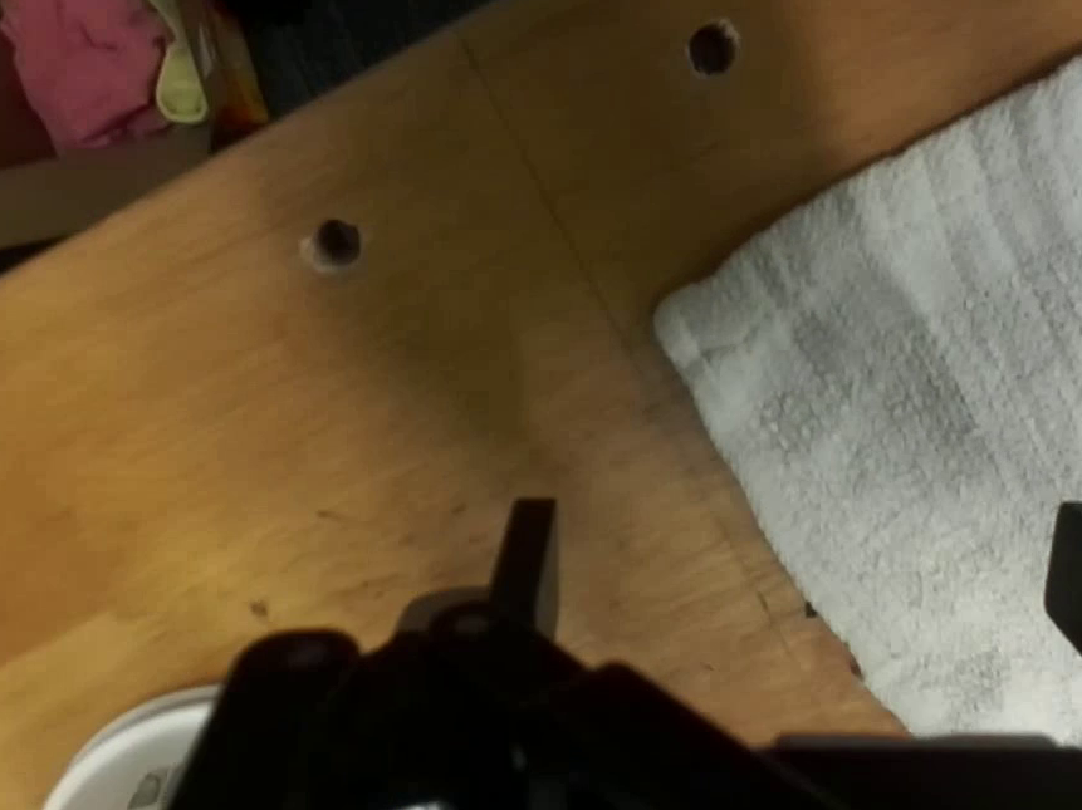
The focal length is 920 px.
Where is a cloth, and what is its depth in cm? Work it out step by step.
Pixel: (84, 32)
Edges: (14, 55), (163, 25)
Apparent size = √((163 − 14)² + (55 − 25)²) = 152 px
Physical size ≈ 15.6 cm
Depth = focal length × physical size ÷ apparent size = 920 × 15.6 ÷ 152 = 94.4 cm
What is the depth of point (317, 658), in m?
0.106
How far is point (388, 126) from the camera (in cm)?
17.3
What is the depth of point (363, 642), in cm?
20.6
